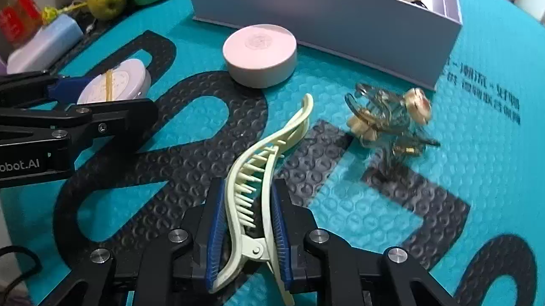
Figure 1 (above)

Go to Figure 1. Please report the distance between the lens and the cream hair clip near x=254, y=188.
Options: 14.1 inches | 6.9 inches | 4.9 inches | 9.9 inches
4.9 inches
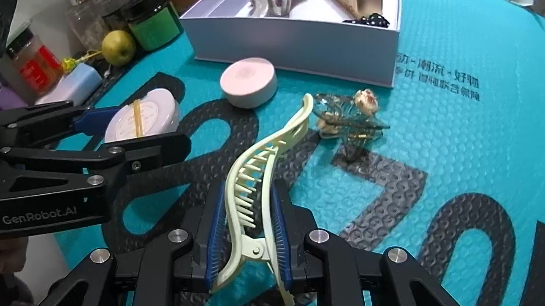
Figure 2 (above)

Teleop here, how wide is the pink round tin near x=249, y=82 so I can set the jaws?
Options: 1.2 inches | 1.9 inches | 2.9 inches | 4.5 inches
1.9 inches
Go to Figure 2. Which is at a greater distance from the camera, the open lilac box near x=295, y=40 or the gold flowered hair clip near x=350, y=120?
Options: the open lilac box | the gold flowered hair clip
the open lilac box
